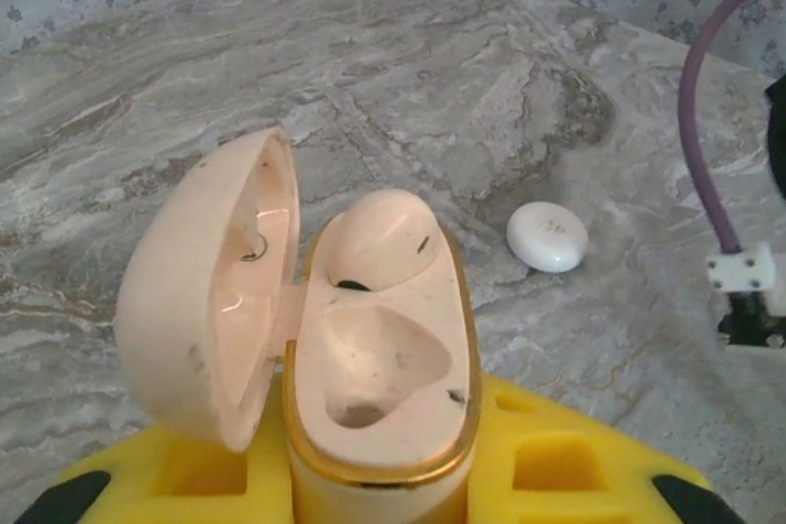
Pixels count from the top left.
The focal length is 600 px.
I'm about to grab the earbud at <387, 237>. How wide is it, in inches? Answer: About 0.7 in, judging by the image.
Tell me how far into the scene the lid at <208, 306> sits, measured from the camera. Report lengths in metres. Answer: Depth: 0.056 m.
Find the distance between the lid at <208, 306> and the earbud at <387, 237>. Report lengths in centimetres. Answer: Roughly 3.1 cm in a straight line.
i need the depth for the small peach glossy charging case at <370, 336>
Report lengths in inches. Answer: Depth: 2.9 in.
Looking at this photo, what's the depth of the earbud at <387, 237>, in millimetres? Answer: The depth is 81 mm.
